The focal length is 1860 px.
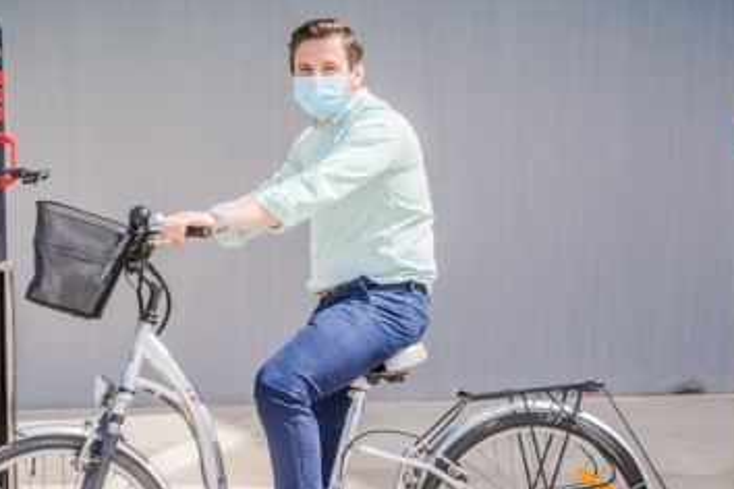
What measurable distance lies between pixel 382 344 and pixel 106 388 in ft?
2.42

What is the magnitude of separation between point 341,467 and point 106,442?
68cm

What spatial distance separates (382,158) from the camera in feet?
16.4

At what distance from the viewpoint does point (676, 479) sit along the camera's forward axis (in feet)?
23.6

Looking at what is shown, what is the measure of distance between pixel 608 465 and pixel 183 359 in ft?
11.8

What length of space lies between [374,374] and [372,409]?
11.0 ft

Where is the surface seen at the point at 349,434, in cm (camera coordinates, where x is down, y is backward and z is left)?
(52, -512, 5)

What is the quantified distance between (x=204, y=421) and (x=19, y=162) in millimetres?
3441

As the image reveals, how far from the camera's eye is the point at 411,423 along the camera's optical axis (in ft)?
26.7

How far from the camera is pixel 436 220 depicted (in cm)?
839

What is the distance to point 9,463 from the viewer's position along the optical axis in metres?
4.80

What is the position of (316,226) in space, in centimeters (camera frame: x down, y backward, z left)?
(-5, -520, 14)

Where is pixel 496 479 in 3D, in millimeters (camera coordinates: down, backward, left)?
(691, -5450, -380)

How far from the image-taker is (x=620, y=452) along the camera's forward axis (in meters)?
5.11

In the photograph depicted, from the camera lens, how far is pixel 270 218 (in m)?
4.87

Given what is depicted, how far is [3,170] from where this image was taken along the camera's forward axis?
16.9ft

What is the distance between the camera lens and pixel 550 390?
498 cm

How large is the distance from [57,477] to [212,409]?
1462 mm
